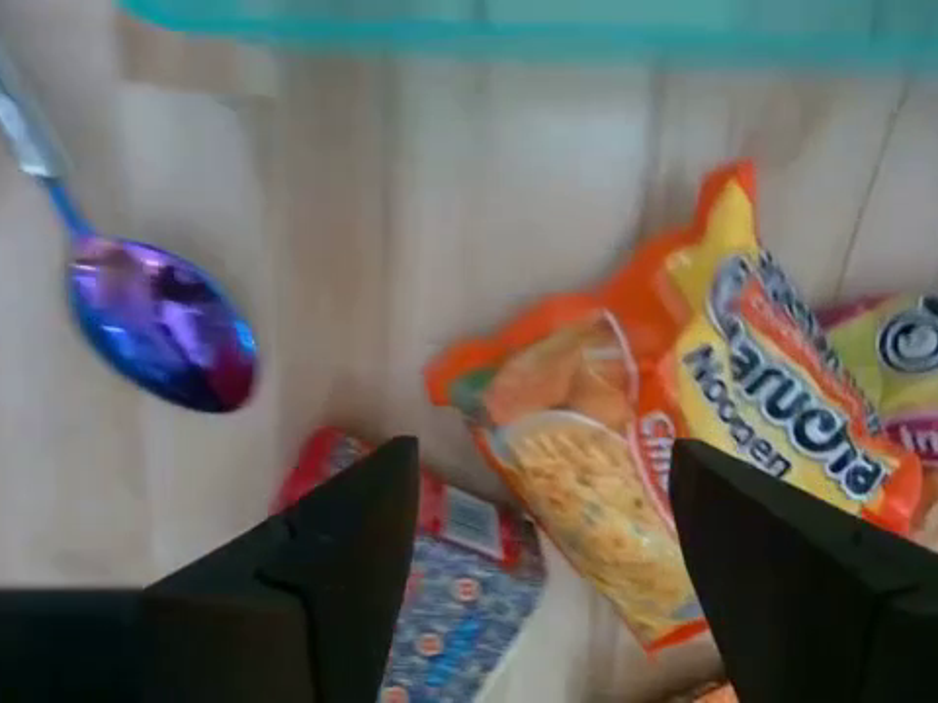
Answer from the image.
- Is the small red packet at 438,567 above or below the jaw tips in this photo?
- Below
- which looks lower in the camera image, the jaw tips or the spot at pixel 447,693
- The spot at pixel 447,693
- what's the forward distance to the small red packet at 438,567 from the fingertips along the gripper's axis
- Approximately 54 mm
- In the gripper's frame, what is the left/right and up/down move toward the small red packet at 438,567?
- Left: 25 mm and down: 65 mm
